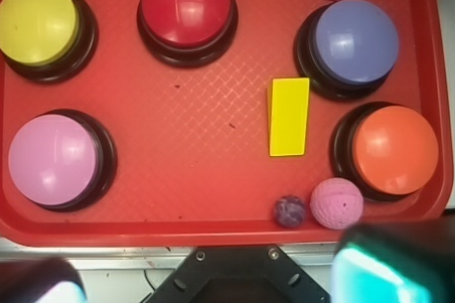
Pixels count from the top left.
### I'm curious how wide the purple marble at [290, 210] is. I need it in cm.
2.5 centimeters.

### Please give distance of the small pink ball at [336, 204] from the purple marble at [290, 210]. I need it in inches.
1.4 inches.

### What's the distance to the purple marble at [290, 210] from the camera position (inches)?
10.3 inches.

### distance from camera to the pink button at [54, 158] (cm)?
24.5 centimeters.

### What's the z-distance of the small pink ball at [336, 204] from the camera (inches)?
9.8 inches.

